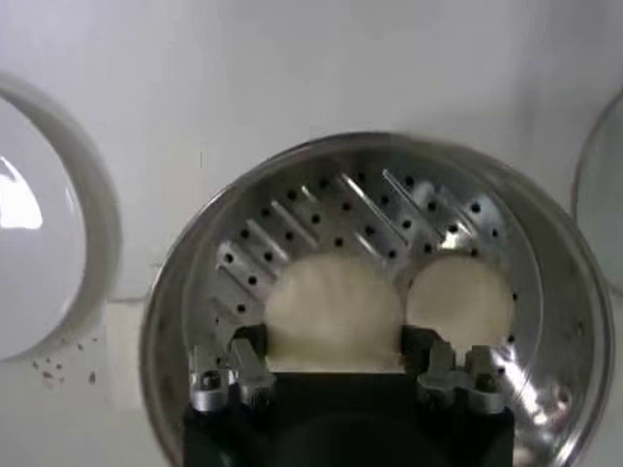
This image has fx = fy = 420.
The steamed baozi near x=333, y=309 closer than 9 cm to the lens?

no

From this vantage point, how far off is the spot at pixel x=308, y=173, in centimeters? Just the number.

30.0

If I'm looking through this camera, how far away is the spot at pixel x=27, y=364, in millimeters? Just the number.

507

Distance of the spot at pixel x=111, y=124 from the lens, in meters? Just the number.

0.438

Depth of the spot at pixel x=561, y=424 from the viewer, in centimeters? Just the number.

28.6

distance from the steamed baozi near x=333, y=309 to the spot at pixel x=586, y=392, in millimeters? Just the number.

186

